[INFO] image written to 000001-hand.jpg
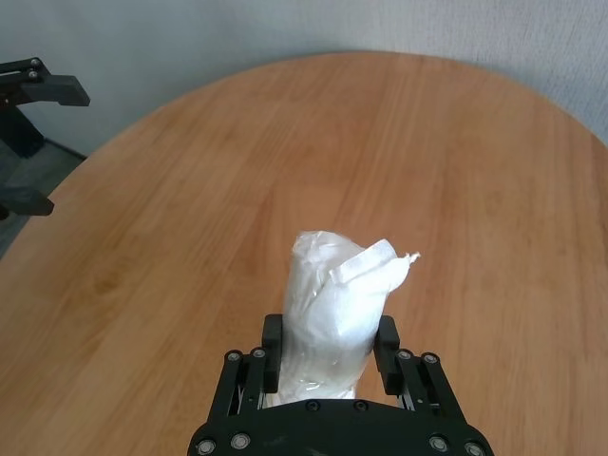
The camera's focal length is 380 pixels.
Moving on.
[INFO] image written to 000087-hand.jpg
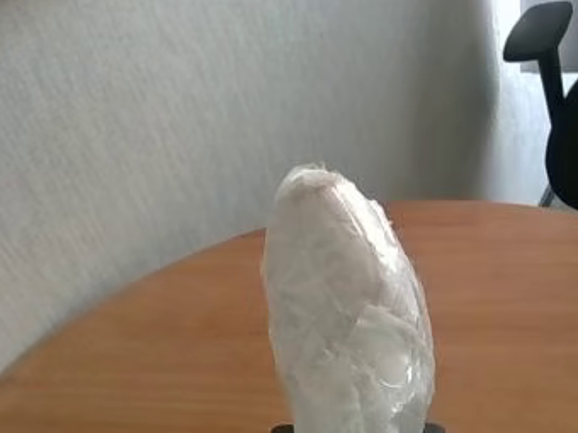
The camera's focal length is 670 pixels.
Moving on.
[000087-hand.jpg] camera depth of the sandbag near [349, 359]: 154 mm
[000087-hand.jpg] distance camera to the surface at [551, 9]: 1169 mm
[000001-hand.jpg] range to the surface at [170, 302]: 314 mm
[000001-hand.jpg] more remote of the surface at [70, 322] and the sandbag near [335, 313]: the surface at [70, 322]
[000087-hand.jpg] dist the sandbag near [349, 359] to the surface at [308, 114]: 670 mm
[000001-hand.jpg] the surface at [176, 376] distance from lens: 272 mm
